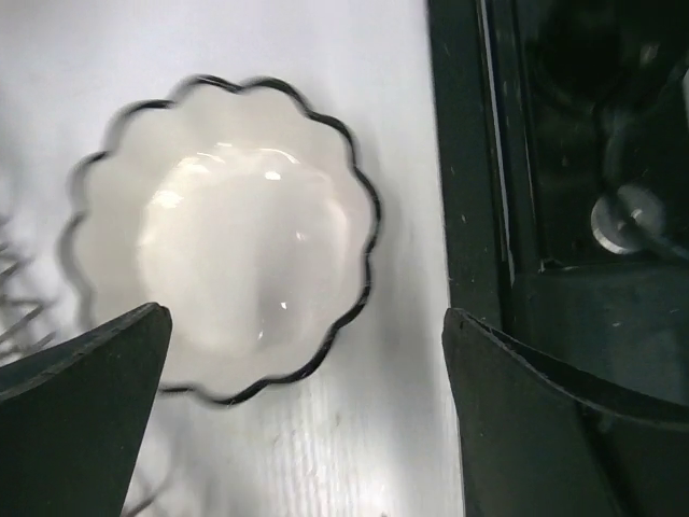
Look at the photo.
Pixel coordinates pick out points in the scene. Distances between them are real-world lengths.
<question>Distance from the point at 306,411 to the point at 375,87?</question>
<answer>The distance is about 17.1 centimetres.</answer>
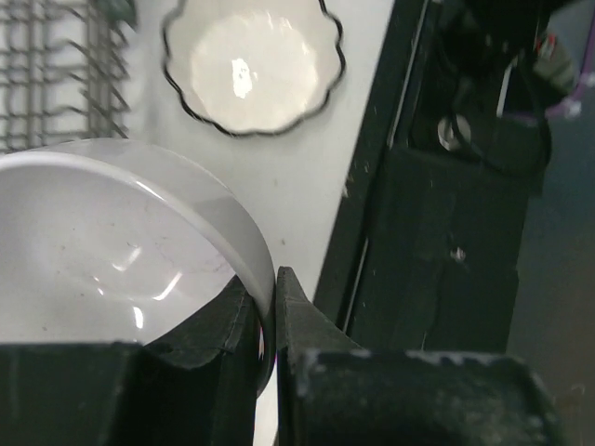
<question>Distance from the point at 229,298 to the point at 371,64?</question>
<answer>The distance is about 31.3 centimetres.</answer>
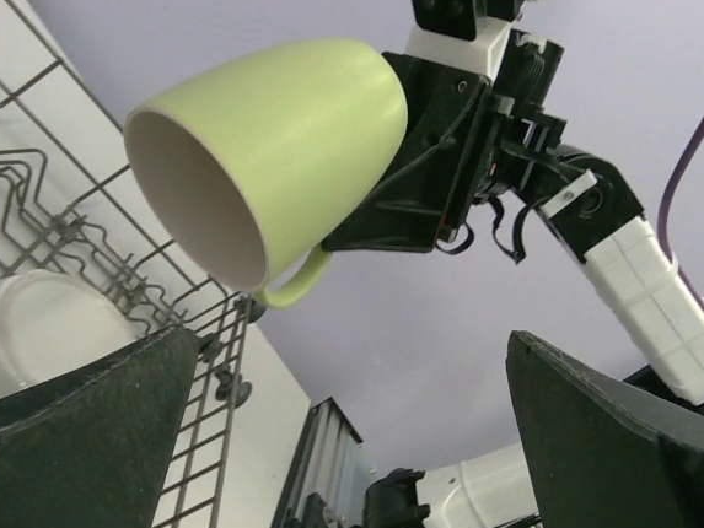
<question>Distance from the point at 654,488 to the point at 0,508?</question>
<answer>The distance is about 8.9 centimetres.</answer>
